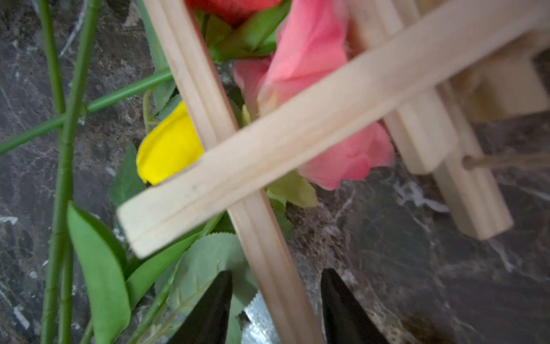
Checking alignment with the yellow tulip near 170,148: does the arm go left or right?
Left.
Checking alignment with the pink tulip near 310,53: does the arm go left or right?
Right.
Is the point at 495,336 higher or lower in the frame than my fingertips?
Lower.
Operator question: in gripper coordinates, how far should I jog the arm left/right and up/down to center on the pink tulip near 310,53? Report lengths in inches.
Right by 0.5 inches / up by 3.6 inches.
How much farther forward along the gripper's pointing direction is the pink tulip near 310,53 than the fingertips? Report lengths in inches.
0.4 inches.
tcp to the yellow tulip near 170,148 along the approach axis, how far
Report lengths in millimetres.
18 millimetres.
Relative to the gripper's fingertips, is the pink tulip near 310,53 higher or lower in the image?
Higher.
